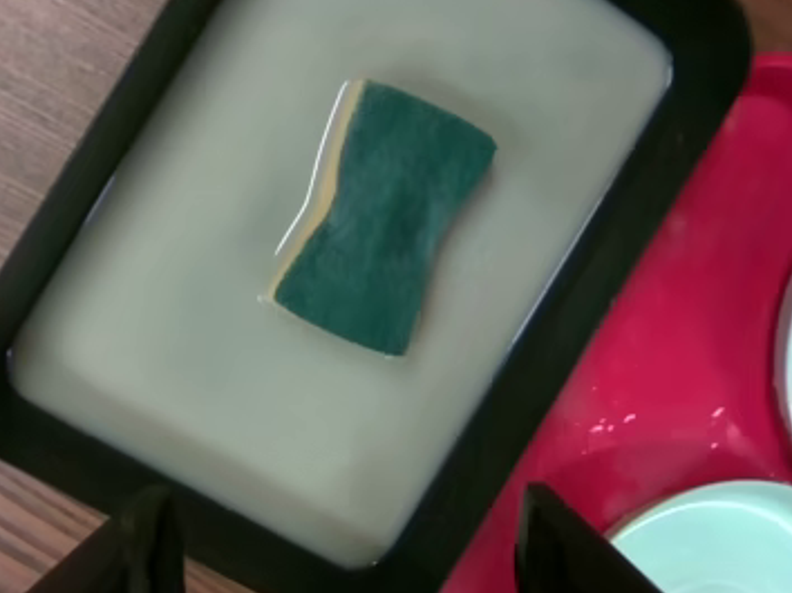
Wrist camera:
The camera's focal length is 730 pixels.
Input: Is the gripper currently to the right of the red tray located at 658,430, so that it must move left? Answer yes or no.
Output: No
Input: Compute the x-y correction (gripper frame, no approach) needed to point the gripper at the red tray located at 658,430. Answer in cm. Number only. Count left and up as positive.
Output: [-13.2, -12.6]
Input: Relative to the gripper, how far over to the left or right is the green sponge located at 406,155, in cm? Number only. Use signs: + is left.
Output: -2.0
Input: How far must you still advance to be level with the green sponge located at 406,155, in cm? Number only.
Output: 17.7
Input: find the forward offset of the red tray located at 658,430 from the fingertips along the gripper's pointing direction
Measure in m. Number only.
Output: 0.176
